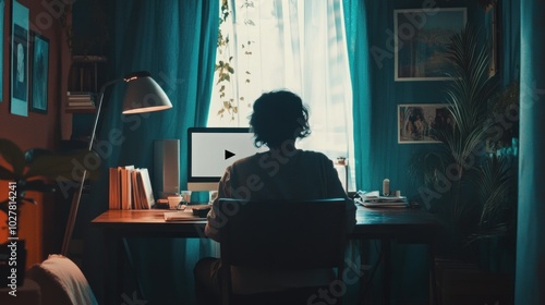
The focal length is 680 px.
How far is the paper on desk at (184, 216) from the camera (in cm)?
308.7
